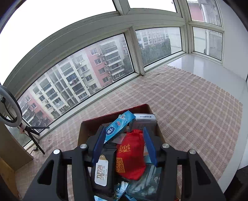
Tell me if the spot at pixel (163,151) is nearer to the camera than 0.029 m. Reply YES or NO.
NO.

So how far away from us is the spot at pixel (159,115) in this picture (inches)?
14.3 in.

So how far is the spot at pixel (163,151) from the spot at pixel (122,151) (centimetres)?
13.3 cm.

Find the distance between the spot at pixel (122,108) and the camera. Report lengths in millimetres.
449 mm.

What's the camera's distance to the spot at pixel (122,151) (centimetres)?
18.3 cm.

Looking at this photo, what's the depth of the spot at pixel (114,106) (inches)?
18.7 in.

